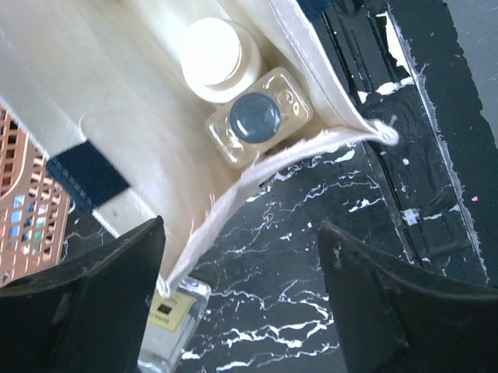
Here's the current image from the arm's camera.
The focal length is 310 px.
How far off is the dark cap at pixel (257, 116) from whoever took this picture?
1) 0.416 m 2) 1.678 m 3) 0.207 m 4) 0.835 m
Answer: 3)
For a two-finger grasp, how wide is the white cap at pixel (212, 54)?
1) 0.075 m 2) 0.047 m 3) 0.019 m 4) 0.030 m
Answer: 2)
